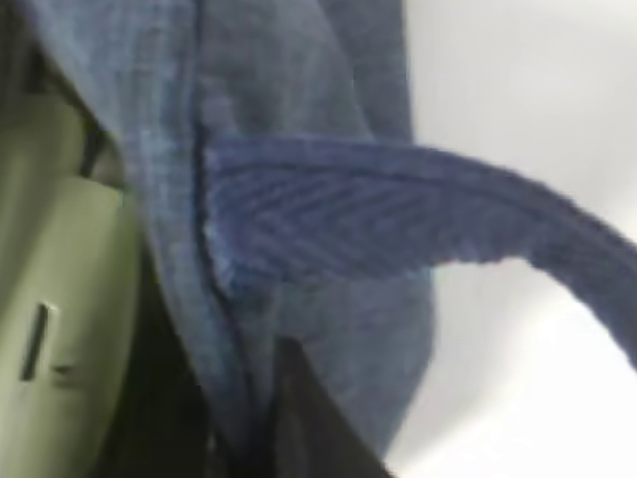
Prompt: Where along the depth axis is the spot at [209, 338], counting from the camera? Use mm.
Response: 101 mm.

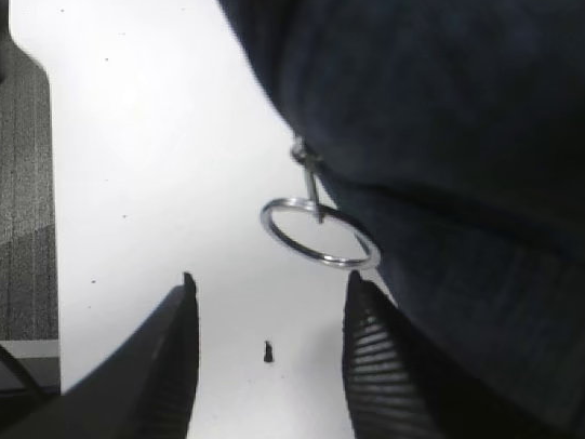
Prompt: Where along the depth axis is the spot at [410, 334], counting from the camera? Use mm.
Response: 93 mm.

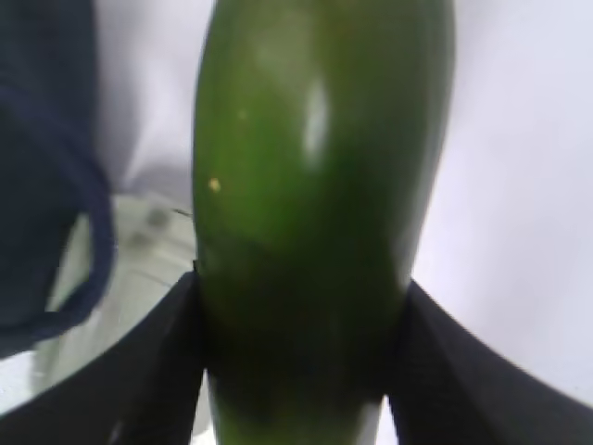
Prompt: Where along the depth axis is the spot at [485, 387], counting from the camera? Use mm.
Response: 69 mm.

